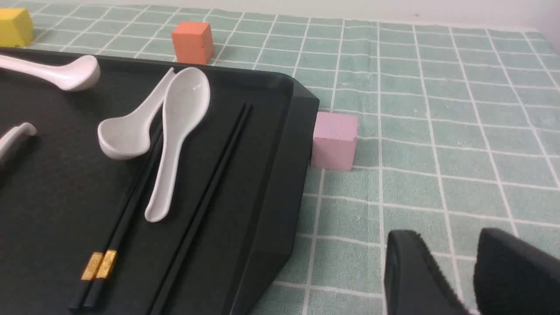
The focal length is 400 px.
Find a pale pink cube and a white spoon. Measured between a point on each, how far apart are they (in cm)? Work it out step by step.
Pale pink cube: pixel (334, 140), depth ≈ 30.7 cm
White spoon: pixel (174, 131), depth ≈ 33.2 cm
Offset across the image ≈ 13.1 cm
Depth offset = 33.2 - 30.7 = 2.5 cm
Distance = sqrt(offset across the image^2 + depth offset^2) = sqrt(13.1^2 + 2.5^2) = 13.3 cm
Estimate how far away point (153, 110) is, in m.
0.355
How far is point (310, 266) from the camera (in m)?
0.255
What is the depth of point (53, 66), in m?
0.425
